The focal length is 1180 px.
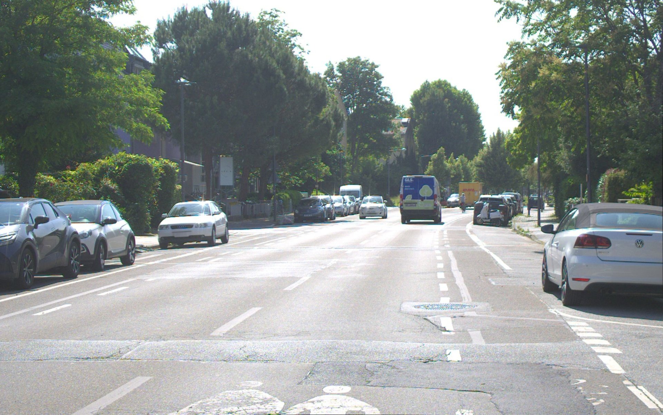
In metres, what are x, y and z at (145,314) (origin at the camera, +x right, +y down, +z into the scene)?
(-2.34, 1.40, 15.07)

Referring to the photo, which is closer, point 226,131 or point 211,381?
point 211,381

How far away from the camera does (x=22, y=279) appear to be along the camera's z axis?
19.7m

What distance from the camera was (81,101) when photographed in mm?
34692

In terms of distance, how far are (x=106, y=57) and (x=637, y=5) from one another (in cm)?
1652

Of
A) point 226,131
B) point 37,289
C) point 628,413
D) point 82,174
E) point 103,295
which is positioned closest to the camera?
point 628,413

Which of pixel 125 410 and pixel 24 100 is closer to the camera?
pixel 125 410

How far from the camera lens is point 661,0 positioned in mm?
32607

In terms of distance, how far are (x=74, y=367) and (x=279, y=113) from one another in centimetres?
5664

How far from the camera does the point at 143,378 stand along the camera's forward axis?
9.47m

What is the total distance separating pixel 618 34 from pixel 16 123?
1917 cm

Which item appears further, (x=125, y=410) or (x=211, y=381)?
(x=211, y=381)

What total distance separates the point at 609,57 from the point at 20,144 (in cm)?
2006

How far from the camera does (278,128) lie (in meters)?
66.0

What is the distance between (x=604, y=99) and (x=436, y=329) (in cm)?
2169

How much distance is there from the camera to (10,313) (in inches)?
614

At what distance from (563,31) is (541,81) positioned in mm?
3493

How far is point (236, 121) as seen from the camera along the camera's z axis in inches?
2529

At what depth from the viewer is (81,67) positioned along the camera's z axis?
36476 millimetres

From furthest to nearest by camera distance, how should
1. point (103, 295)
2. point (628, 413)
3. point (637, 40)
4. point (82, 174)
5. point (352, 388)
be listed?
point (82, 174) > point (637, 40) > point (103, 295) > point (352, 388) > point (628, 413)

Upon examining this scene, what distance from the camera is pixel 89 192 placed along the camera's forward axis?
40.1 metres

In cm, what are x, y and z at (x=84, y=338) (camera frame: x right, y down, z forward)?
(-253, 139, 1225)

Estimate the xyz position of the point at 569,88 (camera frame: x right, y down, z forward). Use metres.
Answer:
(6.80, -3.23, 33.47)
